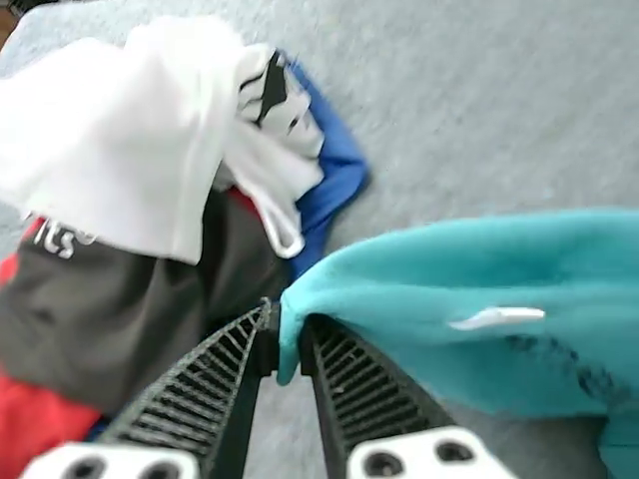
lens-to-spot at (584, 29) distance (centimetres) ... 31.2
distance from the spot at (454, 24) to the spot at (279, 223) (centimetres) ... 21.5
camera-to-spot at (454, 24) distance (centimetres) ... 34.0
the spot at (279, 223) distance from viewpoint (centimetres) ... 25.2
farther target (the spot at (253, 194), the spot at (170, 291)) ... spot at (253, 194)
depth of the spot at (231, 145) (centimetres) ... 24.8
